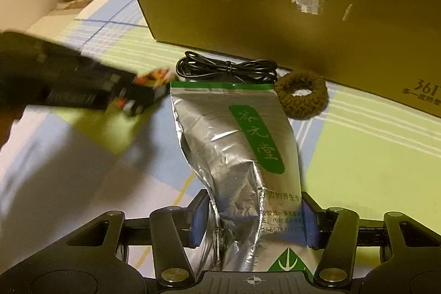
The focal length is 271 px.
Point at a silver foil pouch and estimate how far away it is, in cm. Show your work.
Pixel: (240, 157)
Opposite edges: (203, 184), (298, 168)
Apparent size = √((298 - 203)² + (184 - 168)²) = 96 px
Actual size ≈ 4.8 cm
Depth = focal length · actual size / apparent size = 271 · 4.8 / 96 = 13.5 cm
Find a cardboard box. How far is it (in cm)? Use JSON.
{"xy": [308, 2], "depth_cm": 17.9}
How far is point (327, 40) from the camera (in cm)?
20.1
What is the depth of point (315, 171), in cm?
19.0
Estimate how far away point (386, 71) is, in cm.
19.6
